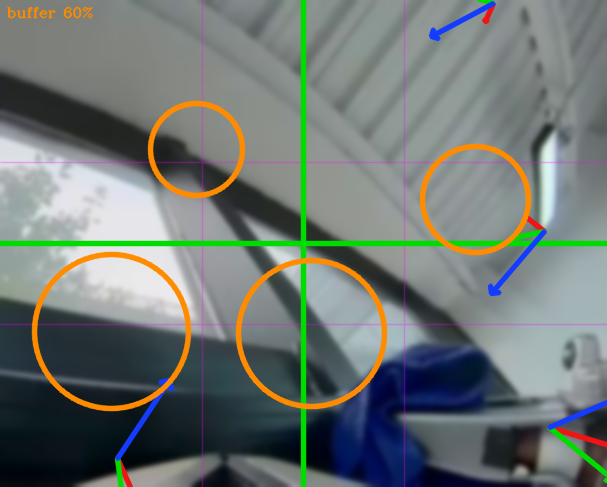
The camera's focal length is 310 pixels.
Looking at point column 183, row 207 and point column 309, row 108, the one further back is point column 309, row 108.
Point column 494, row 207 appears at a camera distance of 2.5 metres.
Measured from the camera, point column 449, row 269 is 2.2 metres away.
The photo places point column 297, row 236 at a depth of 1.2 metres.
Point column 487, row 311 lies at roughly 2.5 metres from the camera.
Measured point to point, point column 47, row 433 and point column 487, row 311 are 3.0 metres apart.
